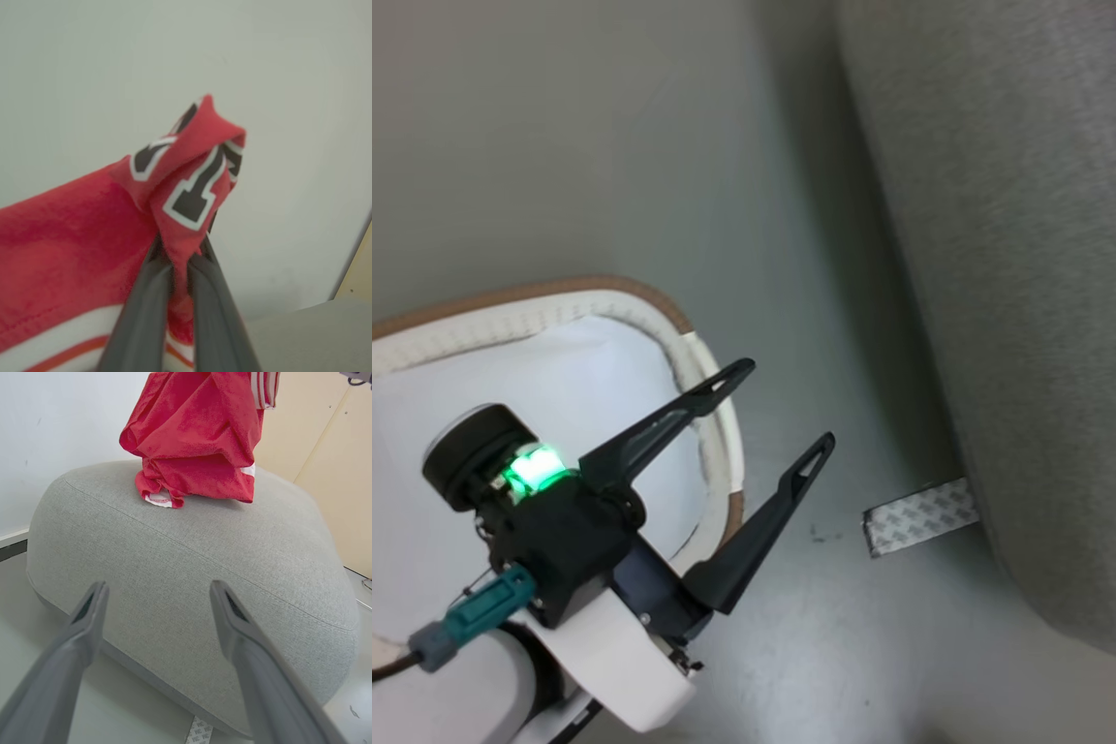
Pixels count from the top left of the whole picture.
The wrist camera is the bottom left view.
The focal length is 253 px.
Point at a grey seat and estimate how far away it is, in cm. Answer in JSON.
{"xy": [193, 568], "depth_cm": 33.9}
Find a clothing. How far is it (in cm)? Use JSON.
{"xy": [198, 440], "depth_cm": 34.9}
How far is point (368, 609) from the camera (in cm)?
108.5
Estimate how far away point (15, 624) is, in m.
0.53
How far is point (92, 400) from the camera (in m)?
0.65
